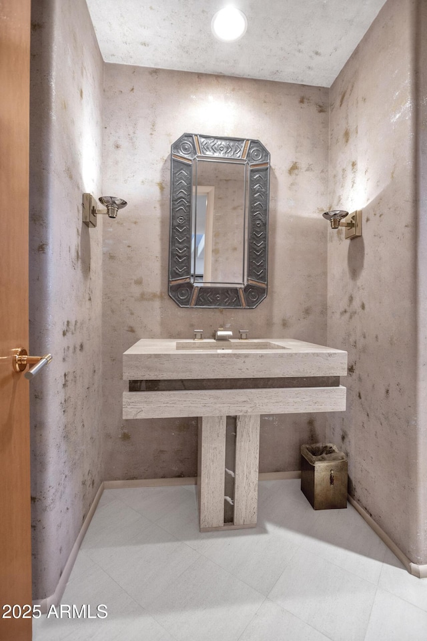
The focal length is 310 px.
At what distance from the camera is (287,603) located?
1.16 m

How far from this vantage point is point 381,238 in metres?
1.54

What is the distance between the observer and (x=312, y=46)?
5.73 ft

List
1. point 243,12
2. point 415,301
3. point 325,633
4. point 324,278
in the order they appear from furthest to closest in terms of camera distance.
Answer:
1. point 324,278
2. point 243,12
3. point 415,301
4. point 325,633

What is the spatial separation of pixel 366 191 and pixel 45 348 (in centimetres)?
171

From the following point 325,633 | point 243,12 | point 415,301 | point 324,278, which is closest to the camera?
point 325,633

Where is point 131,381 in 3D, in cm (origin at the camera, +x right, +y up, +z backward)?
(-34, -26, -130)

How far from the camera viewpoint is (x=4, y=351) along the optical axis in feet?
2.39

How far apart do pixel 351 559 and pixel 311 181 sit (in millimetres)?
2088

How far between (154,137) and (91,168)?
511 mm

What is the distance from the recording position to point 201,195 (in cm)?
189

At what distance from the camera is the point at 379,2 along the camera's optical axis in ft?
4.91

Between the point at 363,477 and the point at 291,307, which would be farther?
the point at 291,307

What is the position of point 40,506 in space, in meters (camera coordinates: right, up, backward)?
(-0.62, -0.67, -1.11)

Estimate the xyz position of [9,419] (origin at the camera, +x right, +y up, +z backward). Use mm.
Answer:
(-500, -242, -760)

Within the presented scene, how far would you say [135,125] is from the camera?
1879mm

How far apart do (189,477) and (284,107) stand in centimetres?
245

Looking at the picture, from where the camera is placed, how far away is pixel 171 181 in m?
1.87

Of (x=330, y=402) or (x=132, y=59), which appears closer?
(x=330, y=402)

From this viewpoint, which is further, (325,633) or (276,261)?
(276,261)

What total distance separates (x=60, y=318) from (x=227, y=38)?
66.0 inches

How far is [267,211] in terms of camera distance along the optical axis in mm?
1970

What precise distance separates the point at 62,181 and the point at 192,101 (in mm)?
1166
